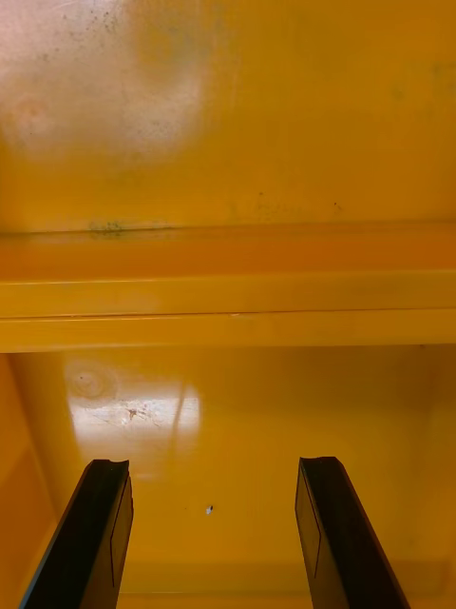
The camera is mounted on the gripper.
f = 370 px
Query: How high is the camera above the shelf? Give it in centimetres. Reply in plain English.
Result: The camera is at 19.4 centimeters.
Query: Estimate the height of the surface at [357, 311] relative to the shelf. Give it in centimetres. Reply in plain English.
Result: It's 6.5 centimeters up.
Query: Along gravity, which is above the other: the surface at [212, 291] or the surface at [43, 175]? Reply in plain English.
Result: The surface at [212, 291] is higher.
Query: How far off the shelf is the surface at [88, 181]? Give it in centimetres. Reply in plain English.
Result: It's 0.0 centimeters up.
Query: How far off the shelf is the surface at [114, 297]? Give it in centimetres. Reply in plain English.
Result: Its height is 6.5 centimeters.
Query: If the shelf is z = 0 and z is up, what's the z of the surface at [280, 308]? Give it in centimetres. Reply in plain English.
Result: Its height is 6.5 centimeters.
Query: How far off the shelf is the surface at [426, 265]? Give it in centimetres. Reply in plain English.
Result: It's 6.0 centimeters up.
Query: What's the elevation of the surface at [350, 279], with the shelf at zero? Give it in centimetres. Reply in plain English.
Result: It's 6.5 centimeters up.
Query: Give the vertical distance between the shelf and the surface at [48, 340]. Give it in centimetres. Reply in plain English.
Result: It's 6.4 centimeters up.
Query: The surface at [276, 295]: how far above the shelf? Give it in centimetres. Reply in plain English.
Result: Its height is 6.5 centimeters.
